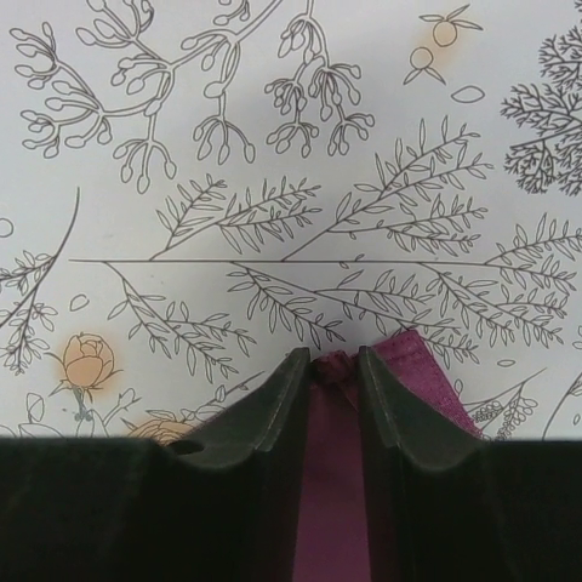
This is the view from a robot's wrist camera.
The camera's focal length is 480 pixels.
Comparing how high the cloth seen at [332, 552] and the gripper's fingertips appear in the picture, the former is lower.
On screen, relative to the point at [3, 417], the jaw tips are higher.
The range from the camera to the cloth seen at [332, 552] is 171 mm.
